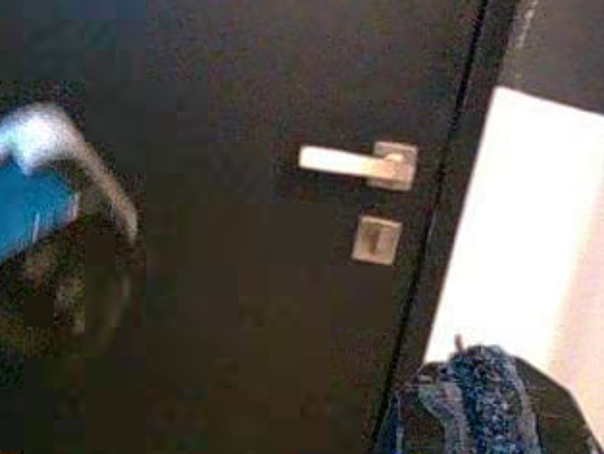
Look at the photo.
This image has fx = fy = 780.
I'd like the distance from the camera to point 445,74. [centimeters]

87.7 centimeters

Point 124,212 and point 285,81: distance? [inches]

27.6 inches

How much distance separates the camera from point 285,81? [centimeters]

86.1 centimeters

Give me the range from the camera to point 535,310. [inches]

37.4 inches

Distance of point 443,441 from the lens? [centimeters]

7.9 centimeters

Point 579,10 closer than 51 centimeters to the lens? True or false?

False

